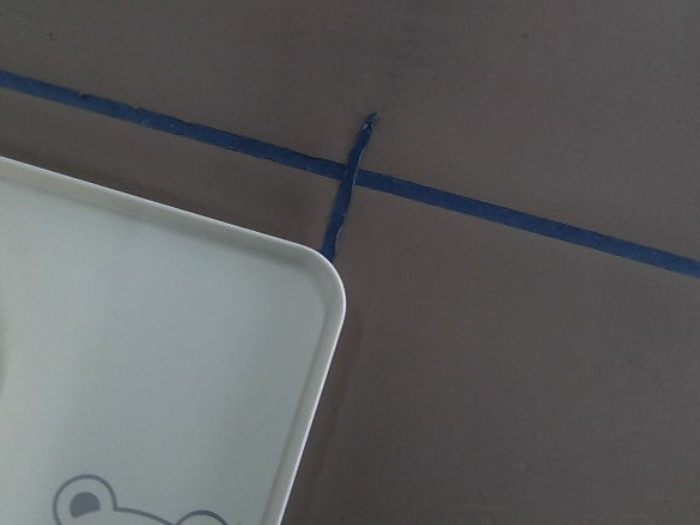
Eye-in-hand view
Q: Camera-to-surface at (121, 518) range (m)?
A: Approximately 0.306 meters.
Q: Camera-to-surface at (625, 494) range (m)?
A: Looks like 0.315 meters.
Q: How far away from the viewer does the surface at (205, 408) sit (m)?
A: Its depth is about 0.313 meters.
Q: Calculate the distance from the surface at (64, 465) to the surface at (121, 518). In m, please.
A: Roughly 0.044 meters in a straight line.
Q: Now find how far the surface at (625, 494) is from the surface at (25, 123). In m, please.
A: About 0.409 meters apart.
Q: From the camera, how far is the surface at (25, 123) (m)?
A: The depth is 0.327 meters.
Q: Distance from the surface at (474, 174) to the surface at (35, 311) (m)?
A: The distance is about 0.265 meters.
